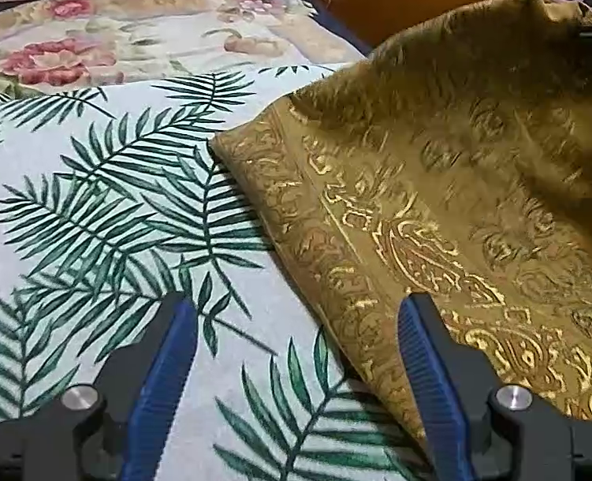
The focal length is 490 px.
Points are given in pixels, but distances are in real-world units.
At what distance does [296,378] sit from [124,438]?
14.3 cm

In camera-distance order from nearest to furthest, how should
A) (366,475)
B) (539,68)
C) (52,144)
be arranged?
1. (366,475)
2. (539,68)
3. (52,144)

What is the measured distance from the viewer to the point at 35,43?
95.6 centimetres

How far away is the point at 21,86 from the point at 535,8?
90.8 cm

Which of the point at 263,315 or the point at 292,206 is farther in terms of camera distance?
the point at 292,206

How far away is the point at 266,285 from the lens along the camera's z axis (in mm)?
244

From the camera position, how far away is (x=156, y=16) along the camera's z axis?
3.749 ft

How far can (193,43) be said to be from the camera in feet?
3.472

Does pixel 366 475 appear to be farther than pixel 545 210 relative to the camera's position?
No

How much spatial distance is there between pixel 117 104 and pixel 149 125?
3.9 centimetres

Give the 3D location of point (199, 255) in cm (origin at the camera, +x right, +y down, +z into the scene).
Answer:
(-5.0, 0.9, 25.0)

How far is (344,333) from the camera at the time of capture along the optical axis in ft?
0.722

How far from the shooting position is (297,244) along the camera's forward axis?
24.9cm

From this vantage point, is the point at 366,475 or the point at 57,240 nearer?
the point at 366,475

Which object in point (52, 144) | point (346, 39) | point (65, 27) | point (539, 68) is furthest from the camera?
point (346, 39)

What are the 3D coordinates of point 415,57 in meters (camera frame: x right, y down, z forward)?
(0.072, -0.109, 0.271)

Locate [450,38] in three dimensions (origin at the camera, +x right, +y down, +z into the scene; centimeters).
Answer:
(9.3, -11.8, 26.0)

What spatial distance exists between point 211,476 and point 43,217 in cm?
16.7

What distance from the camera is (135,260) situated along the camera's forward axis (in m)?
0.240

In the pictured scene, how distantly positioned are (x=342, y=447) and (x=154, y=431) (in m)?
0.126

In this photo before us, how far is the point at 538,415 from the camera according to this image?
7.3 cm

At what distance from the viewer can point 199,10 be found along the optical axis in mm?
1205

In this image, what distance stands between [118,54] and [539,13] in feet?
3.138
